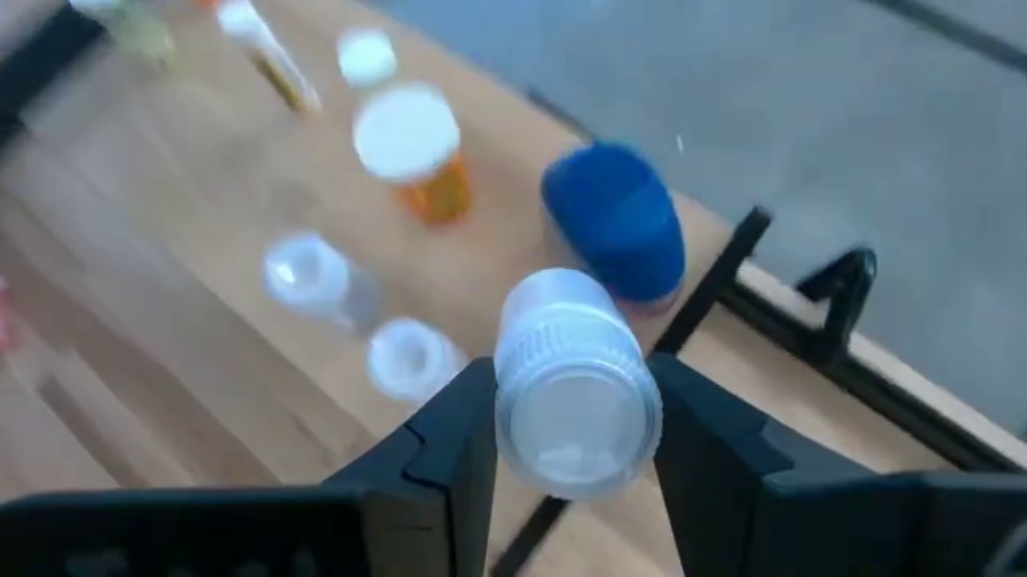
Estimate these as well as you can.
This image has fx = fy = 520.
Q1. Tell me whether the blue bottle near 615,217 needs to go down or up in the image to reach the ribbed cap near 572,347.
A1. down

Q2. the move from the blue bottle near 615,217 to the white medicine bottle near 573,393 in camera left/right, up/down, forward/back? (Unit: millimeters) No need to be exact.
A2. left 24 mm, down 44 mm and back 91 mm

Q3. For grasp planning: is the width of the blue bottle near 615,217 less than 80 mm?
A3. yes

